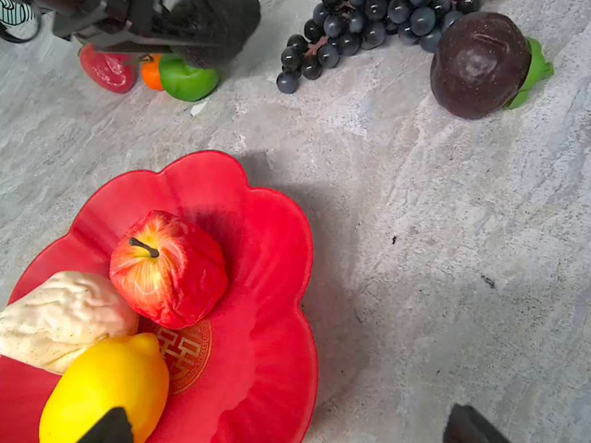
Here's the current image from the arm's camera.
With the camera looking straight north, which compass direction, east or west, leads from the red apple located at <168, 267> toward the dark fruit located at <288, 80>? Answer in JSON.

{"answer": "east"}

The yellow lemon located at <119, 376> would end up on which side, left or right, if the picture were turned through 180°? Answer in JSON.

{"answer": "right"}

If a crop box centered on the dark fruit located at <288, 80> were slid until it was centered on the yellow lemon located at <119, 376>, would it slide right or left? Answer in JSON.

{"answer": "left"}

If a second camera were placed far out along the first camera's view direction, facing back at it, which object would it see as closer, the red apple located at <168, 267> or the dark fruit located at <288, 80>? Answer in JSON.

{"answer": "the dark fruit"}

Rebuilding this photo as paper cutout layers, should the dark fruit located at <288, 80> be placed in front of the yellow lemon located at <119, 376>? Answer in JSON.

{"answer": "no"}

